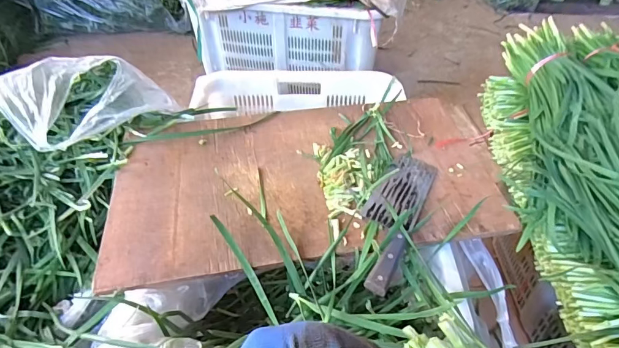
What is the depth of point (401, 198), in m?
0.605
